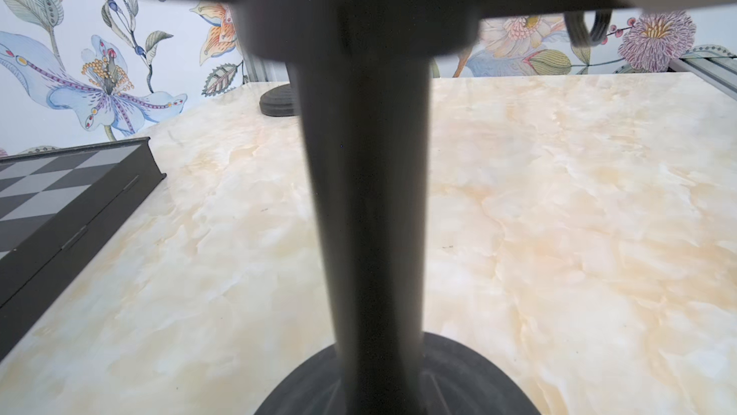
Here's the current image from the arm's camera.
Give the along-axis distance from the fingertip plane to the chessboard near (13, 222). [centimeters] about 12.0 centimeters
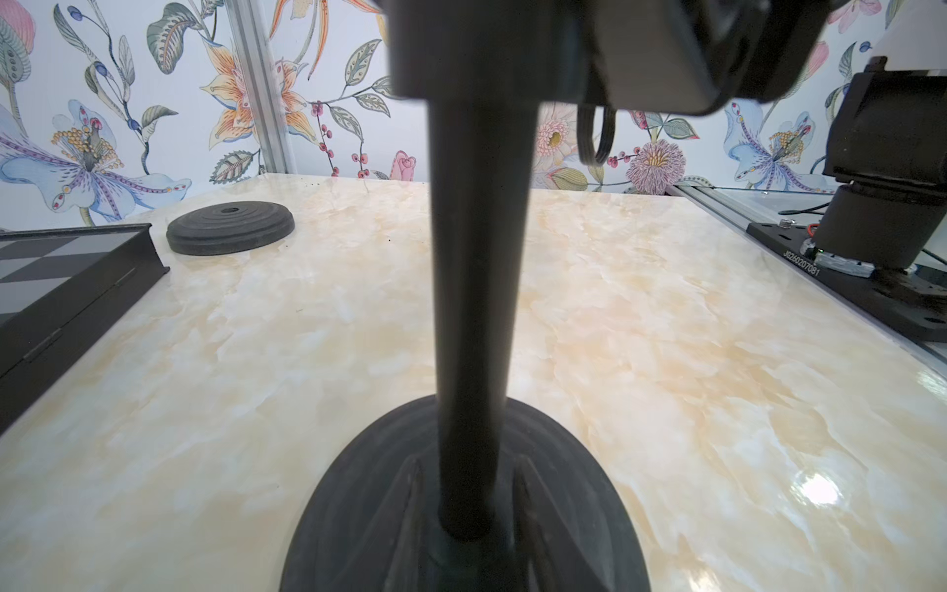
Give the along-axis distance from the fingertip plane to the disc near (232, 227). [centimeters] about 24.7 centimeters
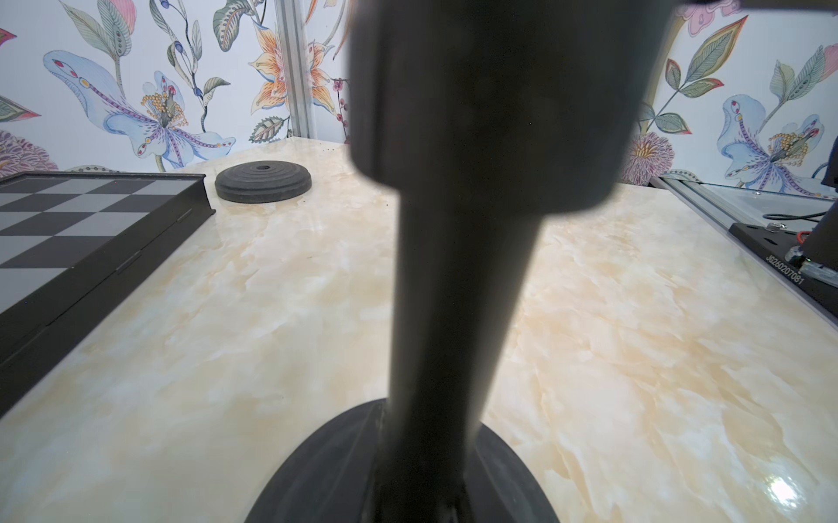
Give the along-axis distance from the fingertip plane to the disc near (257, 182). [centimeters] about 28.3 centimeters
